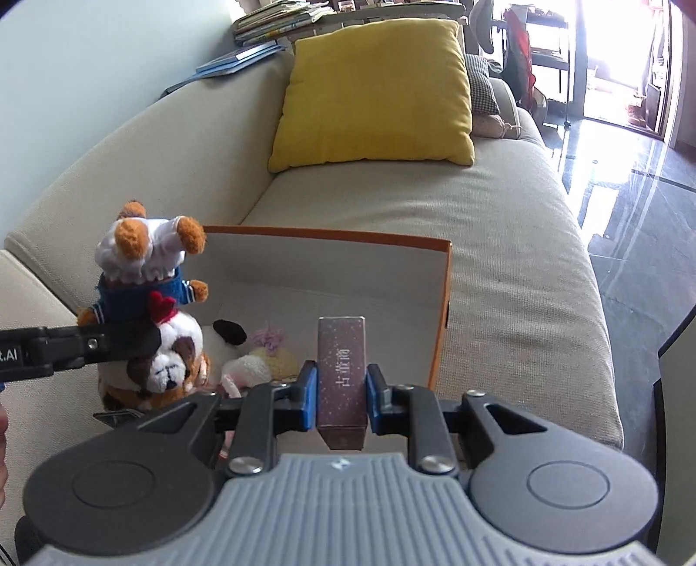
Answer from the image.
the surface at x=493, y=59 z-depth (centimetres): 115.7
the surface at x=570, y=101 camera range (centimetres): 150.3
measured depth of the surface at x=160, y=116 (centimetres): 49.5
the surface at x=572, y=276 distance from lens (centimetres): 36.1
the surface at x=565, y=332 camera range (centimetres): 31.3
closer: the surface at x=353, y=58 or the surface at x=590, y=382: surface at x=590, y=382
